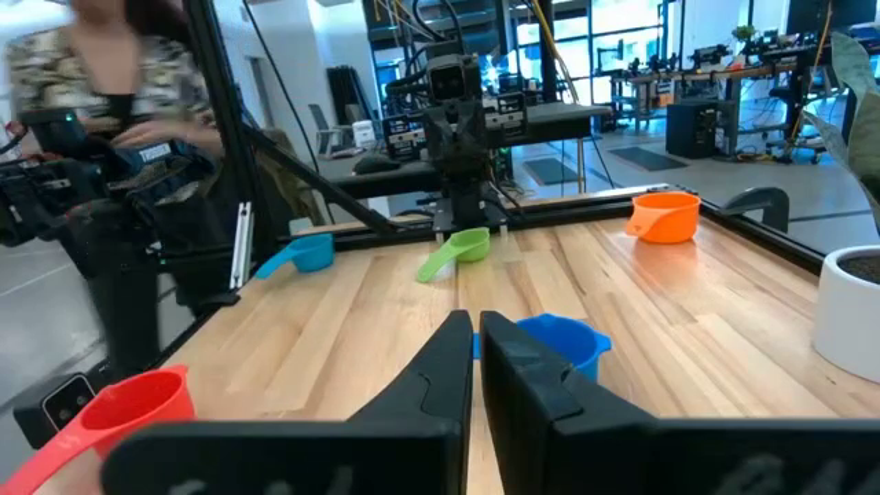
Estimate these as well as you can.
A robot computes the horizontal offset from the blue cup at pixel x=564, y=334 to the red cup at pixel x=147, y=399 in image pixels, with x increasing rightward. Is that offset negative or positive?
negative
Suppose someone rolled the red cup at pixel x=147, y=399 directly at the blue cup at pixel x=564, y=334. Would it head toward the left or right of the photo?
right
